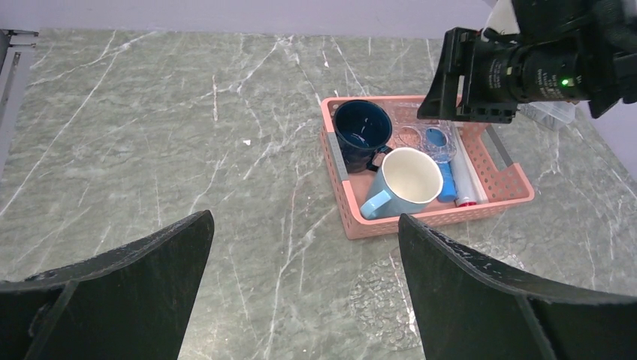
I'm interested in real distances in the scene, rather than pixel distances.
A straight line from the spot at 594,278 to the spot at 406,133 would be 391 mm long.
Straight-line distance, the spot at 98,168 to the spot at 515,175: 622 mm.
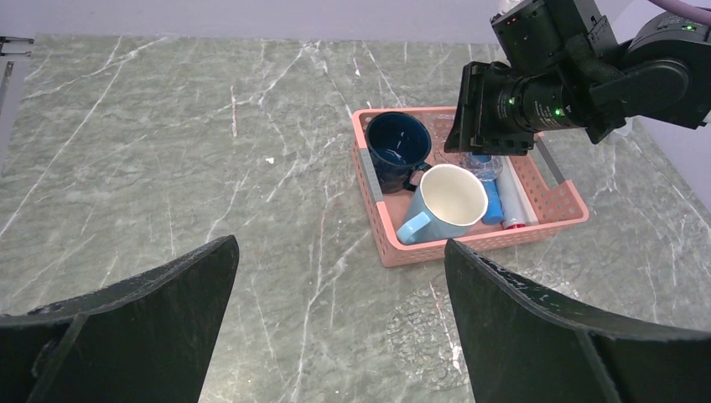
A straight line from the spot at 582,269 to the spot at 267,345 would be 467 mm long.
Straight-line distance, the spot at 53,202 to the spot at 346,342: 390 mm.
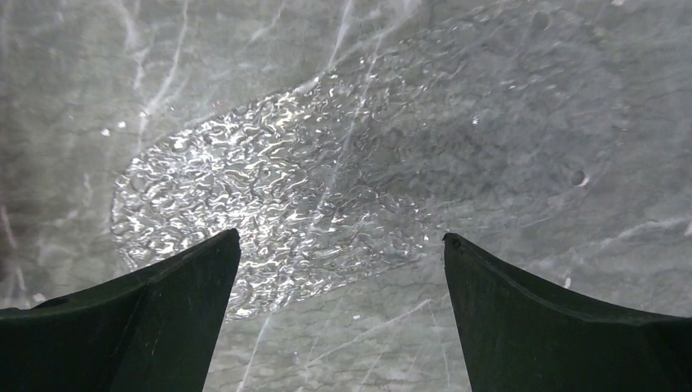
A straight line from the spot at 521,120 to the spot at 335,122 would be 99 mm long.
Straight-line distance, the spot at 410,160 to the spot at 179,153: 128 mm.
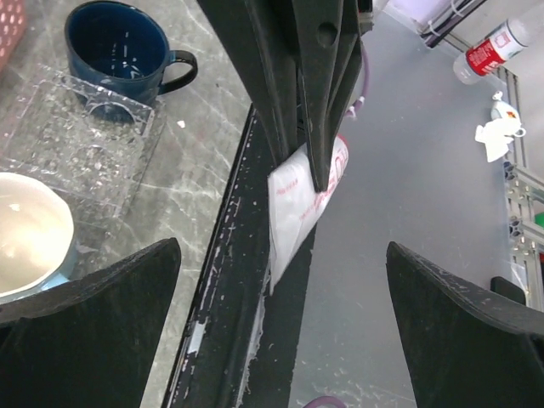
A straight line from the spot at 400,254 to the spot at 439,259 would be 471 mm long.
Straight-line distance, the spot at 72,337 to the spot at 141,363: 41 mm.
